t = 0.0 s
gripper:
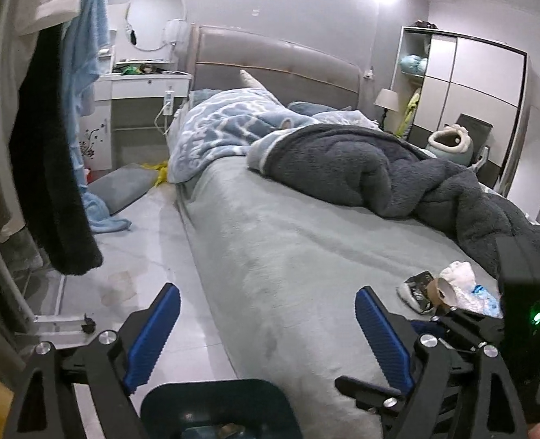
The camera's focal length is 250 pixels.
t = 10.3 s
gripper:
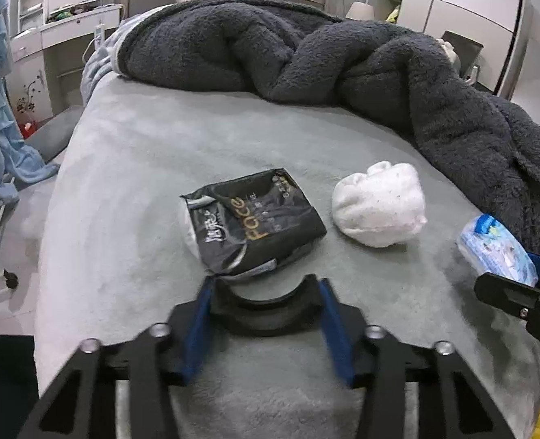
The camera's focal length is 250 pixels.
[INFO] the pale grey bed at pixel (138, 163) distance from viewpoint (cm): 19
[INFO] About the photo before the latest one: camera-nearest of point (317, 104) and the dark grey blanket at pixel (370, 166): dark grey blanket at pixel (370, 166)
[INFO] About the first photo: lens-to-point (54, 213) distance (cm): 33
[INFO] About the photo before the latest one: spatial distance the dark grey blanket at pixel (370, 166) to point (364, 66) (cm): 218
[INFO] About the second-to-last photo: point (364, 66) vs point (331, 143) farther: point (364, 66)
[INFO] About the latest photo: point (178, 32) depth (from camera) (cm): 26
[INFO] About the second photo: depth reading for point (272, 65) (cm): 30
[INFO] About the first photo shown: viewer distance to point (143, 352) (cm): 7
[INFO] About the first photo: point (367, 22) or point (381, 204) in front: point (381, 204)
